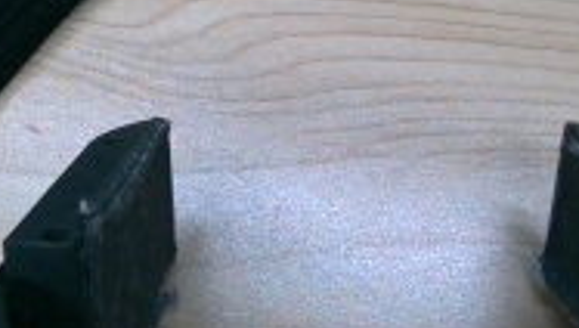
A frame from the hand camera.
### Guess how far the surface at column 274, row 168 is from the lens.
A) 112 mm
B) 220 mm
A

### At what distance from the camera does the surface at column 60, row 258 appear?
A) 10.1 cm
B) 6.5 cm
B

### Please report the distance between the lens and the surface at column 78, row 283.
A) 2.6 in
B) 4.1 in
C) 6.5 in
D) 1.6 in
A

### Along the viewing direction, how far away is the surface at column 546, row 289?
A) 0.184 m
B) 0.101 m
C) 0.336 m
B

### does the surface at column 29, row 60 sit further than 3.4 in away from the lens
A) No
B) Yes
B

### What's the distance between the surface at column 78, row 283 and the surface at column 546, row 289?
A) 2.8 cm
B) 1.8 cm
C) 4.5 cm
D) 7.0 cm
D

